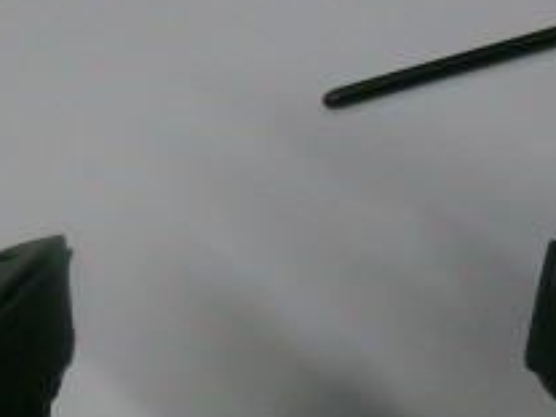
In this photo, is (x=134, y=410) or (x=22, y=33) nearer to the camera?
(x=134, y=410)

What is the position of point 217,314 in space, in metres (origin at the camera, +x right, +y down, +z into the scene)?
(-0.017, 0.030, 0.162)

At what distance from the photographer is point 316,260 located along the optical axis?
0.17 meters

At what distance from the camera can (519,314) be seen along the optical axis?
0.492 feet

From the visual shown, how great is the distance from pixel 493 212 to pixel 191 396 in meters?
0.10

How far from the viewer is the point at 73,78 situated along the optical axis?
21.4cm

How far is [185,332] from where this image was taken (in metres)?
0.16

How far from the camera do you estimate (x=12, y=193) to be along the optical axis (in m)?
0.19

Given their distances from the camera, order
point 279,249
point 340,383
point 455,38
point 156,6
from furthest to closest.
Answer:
point 156,6 → point 455,38 → point 279,249 → point 340,383

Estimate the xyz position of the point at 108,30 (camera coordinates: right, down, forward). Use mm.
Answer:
(-65, -68, 223)

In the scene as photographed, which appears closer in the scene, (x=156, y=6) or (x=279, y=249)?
(x=279, y=249)

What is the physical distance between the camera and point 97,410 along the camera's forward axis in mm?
154

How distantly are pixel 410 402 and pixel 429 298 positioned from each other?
1.10 inches

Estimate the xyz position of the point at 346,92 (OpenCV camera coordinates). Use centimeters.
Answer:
(2.1, -3.7, 18.8)

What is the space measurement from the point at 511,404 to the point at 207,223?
0.10 metres

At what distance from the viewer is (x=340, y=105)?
189mm

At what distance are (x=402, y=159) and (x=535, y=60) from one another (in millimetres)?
53

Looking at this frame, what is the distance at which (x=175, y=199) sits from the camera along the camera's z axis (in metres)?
0.18

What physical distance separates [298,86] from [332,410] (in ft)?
0.34

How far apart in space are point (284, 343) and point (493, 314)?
0.178 feet

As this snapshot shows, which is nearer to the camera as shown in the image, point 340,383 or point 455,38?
point 340,383

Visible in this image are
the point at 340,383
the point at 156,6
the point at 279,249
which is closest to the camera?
the point at 340,383

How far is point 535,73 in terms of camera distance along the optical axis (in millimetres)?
184
